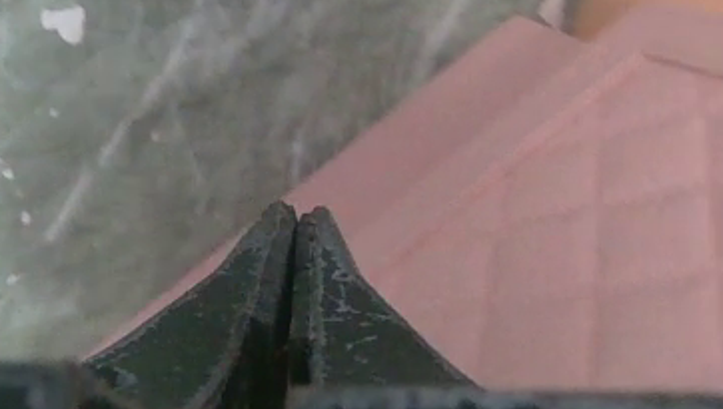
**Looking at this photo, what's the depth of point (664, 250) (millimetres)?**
191 mm.

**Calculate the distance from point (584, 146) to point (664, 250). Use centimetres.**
4.3 cm.

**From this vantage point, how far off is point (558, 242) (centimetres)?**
20.7 cm.

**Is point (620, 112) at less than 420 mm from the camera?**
Yes.

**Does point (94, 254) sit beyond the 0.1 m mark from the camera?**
Yes.

